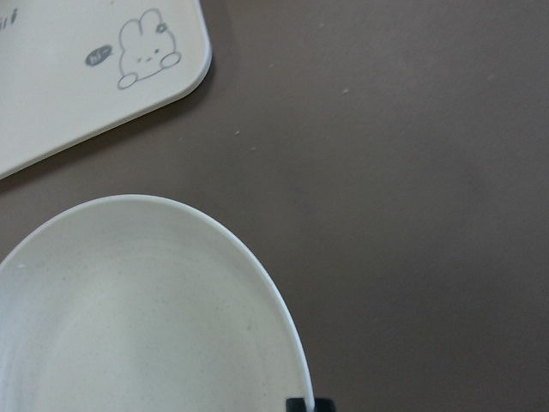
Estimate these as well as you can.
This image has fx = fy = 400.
Would you say the surface at [151, 123] or the surface at [357, 221] is farther from the camera? -> the surface at [151, 123]
How long would a straight line from the surface at [357, 221] to the surface at [524, 36] be? -> ~14.5 centimeters
which one is more distant the surface at [67, 24] or the surface at [436, 76] -> the surface at [67, 24]
Say the depth of the surface at [310, 356]. -> ~23.3 centimeters
Can you tell how far the surface at [376, 39] is from the camera? -> ~26.2 centimeters
Could you work out the distance between the surface at [436, 76] and the surface at [151, 123]? -> ~20.6 centimeters
